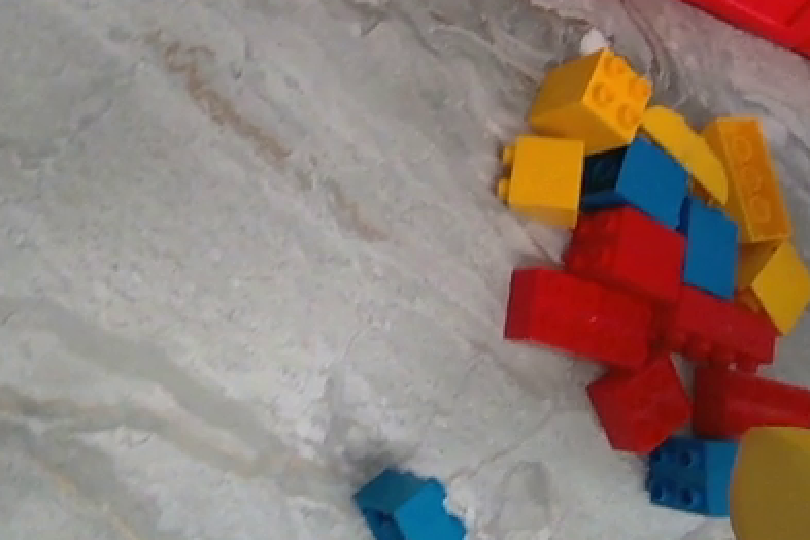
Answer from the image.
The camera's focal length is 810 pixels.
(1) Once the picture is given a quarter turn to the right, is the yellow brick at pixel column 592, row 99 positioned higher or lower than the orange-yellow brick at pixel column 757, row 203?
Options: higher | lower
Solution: higher
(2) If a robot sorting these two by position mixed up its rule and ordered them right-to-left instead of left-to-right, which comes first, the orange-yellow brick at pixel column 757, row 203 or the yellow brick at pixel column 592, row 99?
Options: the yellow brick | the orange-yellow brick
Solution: the orange-yellow brick
